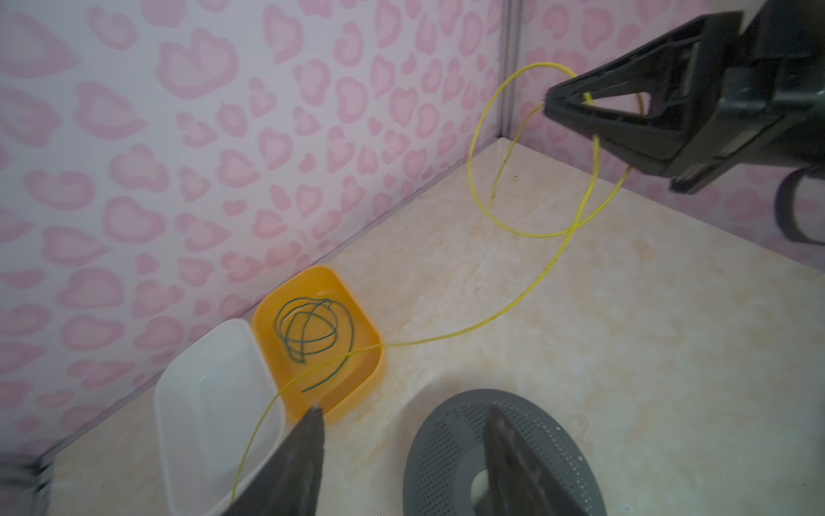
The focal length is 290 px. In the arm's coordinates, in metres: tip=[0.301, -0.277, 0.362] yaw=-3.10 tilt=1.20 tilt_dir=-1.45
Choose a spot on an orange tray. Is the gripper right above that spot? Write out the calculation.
Orange tray: at (357, 392)
Spot straight below the gripper: (449, 498)
Error right in the image ≈ -0.114 m
Error up in the image ≈ 0.109 m
Image right, in the arm's axes = (cos(yaw), sin(yaw)) = (cos(-3.10), sin(-3.10)) = (-0.999, -0.042)
Image up, in the arm's axes = (-sin(yaw), cos(yaw)) = (0.042, -0.999)
Move = error right × image right + error up × image up = -0.114 × (-0.999, -0.042) + 0.109 × (0.042, -0.999) = (0.118, -0.104) m
Goal = tip + move = (0.301, -0.277) + (0.118, -0.104) = (0.419, -0.381) m
Length of the move = √(0.118² + (-0.104)²) = 0.157 m
Lined up (within 0.02 m)? 0.157 ≥ 0.02, so no
